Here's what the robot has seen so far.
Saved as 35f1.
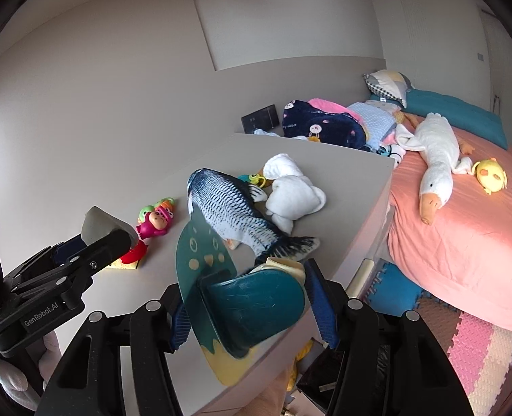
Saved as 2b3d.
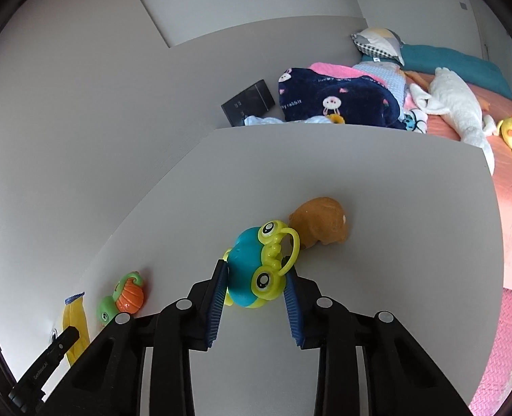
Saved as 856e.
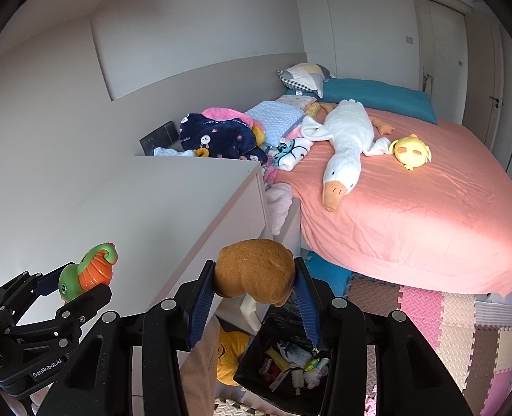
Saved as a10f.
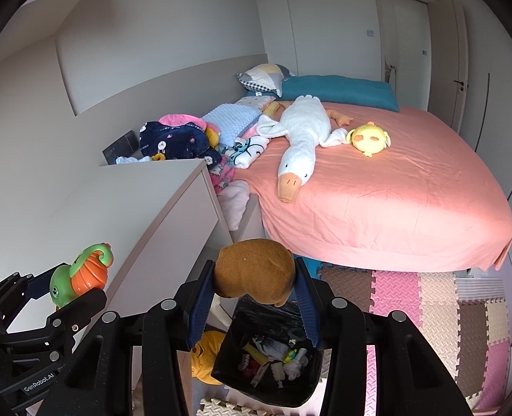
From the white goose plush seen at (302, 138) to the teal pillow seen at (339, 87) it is 1100 mm.
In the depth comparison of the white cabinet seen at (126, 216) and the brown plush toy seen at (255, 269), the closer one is the brown plush toy.
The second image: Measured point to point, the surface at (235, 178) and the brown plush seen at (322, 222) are 156 mm apart.
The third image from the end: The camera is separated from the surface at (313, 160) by 228 mm.
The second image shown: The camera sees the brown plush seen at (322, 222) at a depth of 135 mm.
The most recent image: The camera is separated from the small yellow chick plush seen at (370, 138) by 849 mm.
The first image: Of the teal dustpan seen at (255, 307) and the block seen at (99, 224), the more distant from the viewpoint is the block.
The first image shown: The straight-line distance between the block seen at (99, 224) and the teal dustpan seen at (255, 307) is 142 mm.
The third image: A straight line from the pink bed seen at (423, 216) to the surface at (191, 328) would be 839 mm long.
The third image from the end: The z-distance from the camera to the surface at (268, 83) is 524 mm.
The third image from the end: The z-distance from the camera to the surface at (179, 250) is 214 mm.
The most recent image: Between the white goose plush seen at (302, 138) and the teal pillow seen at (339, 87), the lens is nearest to the white goose plush.
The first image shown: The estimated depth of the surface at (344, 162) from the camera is 362 mm.
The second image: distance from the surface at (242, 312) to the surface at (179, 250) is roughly 109 mm
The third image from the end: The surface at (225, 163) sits 305 mm from the camera.
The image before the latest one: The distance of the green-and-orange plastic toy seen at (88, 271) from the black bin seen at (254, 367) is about 755 mm.
